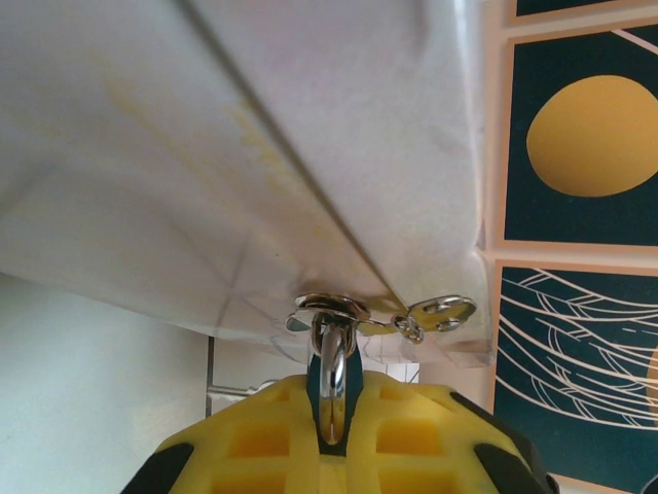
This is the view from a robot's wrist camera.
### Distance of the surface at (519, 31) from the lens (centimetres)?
approx. 62.9 cm

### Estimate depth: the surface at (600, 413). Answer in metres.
approx. 0.582 m

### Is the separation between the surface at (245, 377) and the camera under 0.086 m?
nope

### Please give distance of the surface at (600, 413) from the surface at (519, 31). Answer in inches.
approx. 23.1 in

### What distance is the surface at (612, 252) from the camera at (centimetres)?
approx. 57.8 cm

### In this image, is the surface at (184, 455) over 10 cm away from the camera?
nope

